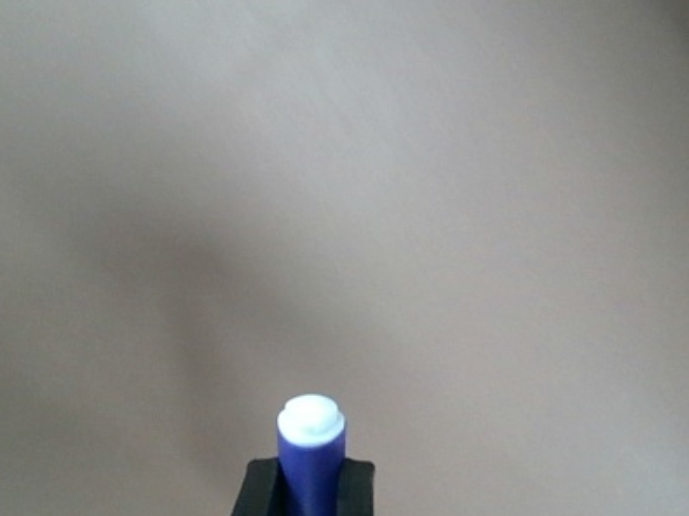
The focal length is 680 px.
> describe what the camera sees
A black gripper holds a blue cylindrical object with a white tip in front of a blank, softly shadowed greyish-beige surface.
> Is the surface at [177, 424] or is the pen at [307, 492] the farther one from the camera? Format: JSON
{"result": "surface at [177, 424]"}
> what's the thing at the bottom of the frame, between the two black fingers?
It's a blue cylinder with a white end, probably a marker or pen.
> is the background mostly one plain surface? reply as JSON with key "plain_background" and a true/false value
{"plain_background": true}
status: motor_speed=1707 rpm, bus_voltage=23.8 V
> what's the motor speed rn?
The motor speed is 1707 rpm.
